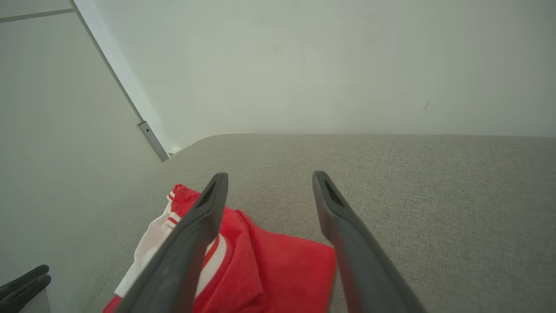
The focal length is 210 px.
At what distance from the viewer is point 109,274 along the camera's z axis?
0.262m

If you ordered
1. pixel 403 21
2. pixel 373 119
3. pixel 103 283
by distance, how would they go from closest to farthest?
pixel 103 283, pixel 403 21, pixel 373 119

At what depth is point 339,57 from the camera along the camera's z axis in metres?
0.490

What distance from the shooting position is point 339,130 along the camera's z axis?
59.9cm

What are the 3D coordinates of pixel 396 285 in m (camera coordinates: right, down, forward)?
(0.031, 0.034, 0.054)

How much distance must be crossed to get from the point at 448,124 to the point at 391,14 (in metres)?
0.258

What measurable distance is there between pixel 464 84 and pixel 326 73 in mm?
279

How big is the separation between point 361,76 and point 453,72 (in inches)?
6.79

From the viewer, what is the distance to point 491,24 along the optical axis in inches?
12.89

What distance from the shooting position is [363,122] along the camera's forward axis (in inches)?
21.67

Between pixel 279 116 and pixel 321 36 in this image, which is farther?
pixel 279 116

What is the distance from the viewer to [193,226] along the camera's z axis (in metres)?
0.074

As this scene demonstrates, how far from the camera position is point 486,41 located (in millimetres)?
343

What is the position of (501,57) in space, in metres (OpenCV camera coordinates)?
(0.385, -0.169, 0.344)

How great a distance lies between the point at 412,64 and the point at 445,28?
78 mm

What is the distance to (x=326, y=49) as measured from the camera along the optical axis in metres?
0.494

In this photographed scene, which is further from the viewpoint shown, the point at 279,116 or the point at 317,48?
the point at 279,116

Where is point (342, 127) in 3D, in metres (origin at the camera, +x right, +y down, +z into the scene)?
(0.181, -0.079, 0.591)

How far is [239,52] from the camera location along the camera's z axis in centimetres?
62.5

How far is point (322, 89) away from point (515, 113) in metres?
0.383

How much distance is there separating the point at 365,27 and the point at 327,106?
201 millimetres

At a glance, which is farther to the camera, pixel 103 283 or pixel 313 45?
pixel 313 45

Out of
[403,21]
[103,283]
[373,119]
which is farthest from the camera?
[373,119]
